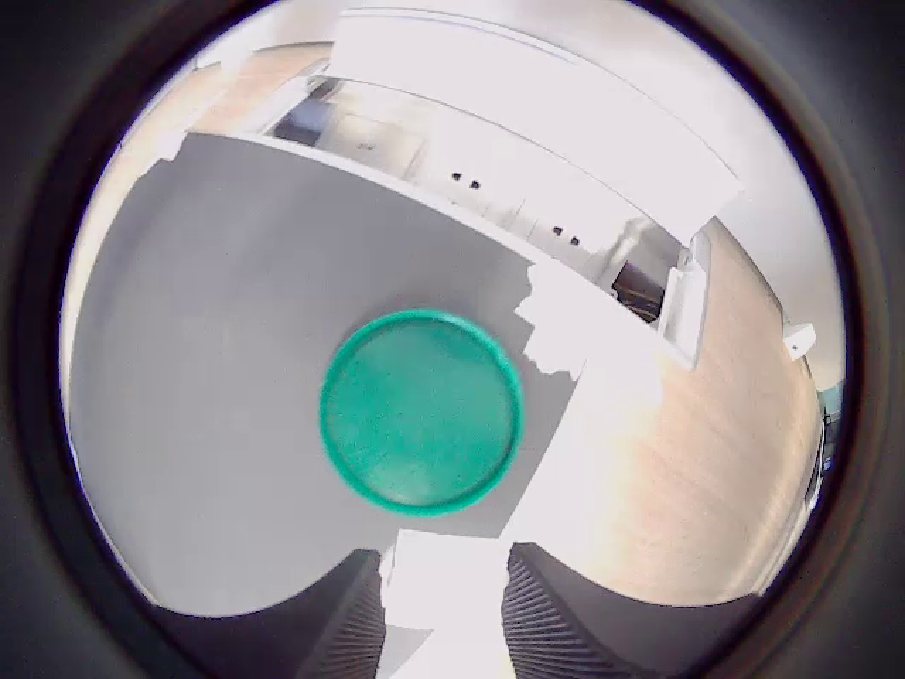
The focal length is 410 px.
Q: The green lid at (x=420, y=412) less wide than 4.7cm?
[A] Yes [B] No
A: B
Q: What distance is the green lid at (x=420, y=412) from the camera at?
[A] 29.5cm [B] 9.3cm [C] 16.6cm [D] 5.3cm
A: C
